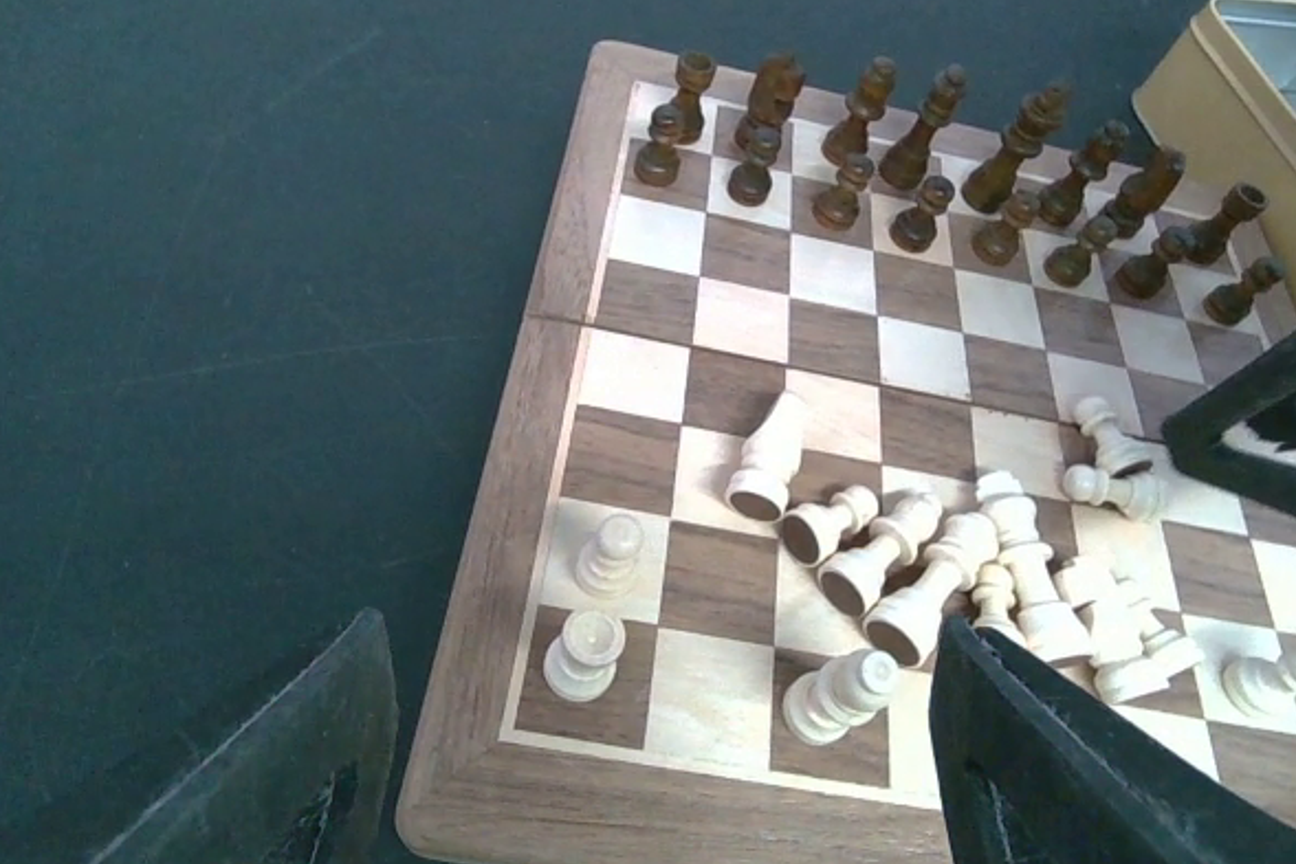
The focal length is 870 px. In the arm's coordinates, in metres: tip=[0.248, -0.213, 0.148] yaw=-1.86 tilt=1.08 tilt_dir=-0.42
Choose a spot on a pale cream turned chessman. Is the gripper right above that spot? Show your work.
Pale cream turned chessman: pixel (850, 579)
Going straight down, the gripper lands at: (550, 826)
Offset right in the picture ≈ 0.070 m
Offset up in the picture ≈ 0.057 m
Picture right, in the arm's axes = (cos(yaw), sin(yaw)) = (cos(-1.86), sin(-1.86)) = (-0.285, -0.958)
Picture up, in the arm's axes = (-sin(yaw), cos(yaw)) = (0.958, -0.285)
Move = offset right · picture right + offset up · picture up = 0.070 · (-0.285, -0.958) + 0.057 · (0.958, -0.285) = (0.035, -0.083) m
Goal = tip + move = (0.248, -0.213) + (0.035, -0.083) = (0.283, -0.296) m
Distance to move = √(0.035² + (-0.083)²) = 0.090 m
Lined up (within 0.02 m)? 0.090 ≥ 0.02, so no
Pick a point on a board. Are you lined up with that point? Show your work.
Board: pixel (685, 304)
Going straight down, the gripper lands at: (550, 826)
Offset right in the picture ≈ 0.031 m
Offset up in the picture ≈ 0.150 m
Picture right, in the arm's axes = (cos(yaw), sin(yaw)) = (cos(-1.86), sin(-1.86)) = (-0.285, -0.958)
Picture up, in the arm's axes = (-sin(yaw), cos(yaw)) = (0.958, -0.285)
Move = offset right · picture right + offset up · picture up = 0.031 · (-0.285, -0.958) + 0.150 · (0.958, -0.285) = (0.135, -0.072) m
Goal = tip + move = (0.248, -0.213) + (0.135, -0.072) = (0.383, -0.285) m
Distance to move = √(0.135² + (-0.072)²) = 0.153 m
Lined up (within 0.02 m)? 0.153 ≥ 0.02, so no
